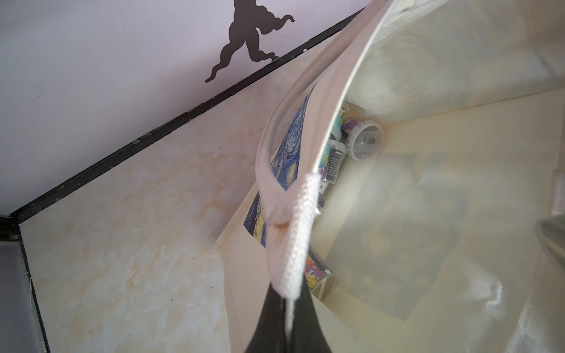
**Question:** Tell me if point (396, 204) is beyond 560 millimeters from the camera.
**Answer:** no

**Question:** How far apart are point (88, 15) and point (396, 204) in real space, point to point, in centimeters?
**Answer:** The vector from point (88, 15) to point (396, 204) has a length of 50.2 centimeters.

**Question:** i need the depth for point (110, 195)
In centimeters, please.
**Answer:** Point (110, 195) lies at roughly 37.6 centimeters from the camera.

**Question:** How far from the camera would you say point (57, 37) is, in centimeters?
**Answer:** Measured from the camera, point (57, 37) is 26.4 centimeters away.

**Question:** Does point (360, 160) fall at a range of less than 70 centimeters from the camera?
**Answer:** yes

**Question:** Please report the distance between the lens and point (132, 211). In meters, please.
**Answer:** Measured from the camera, point (132, 211) is 0.366 meters away.

